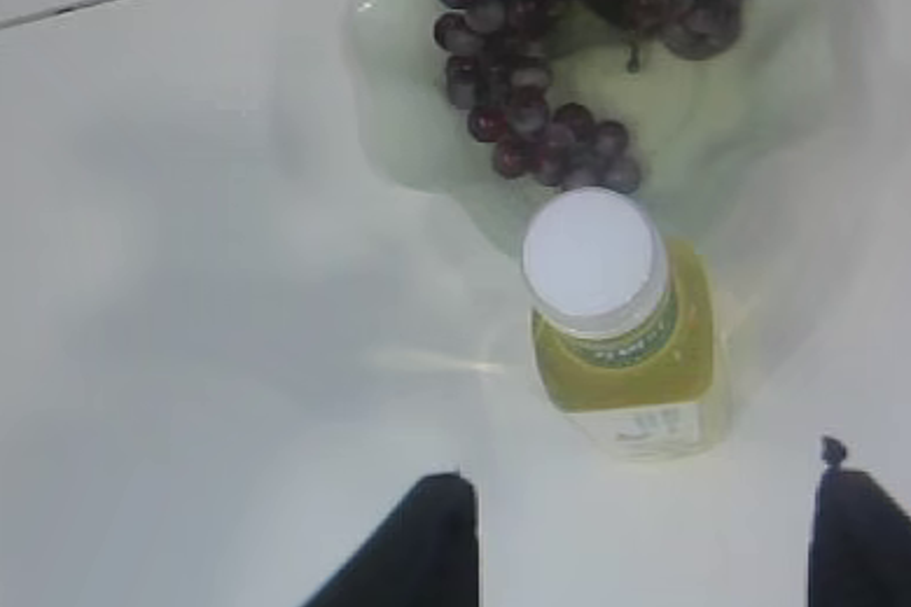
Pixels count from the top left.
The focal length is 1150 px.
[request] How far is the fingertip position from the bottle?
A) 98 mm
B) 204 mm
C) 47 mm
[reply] B) 204 mm
